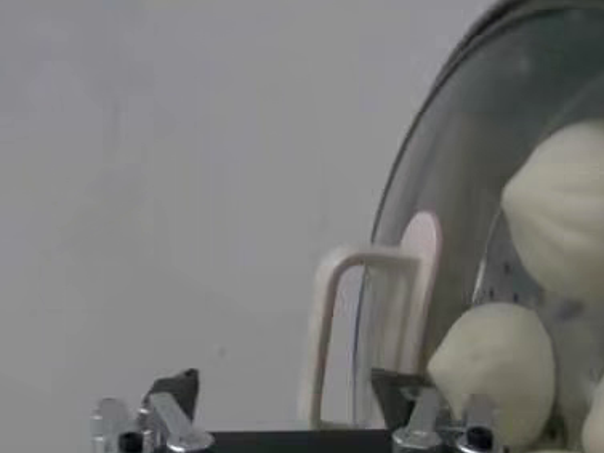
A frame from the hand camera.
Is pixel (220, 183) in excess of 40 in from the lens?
No

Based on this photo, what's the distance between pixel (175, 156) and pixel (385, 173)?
Approximately 21.4 cm

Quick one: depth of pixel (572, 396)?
Approximately 25.7 cm

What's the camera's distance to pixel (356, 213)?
Approximately 54.5 cm

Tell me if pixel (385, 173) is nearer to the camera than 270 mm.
No

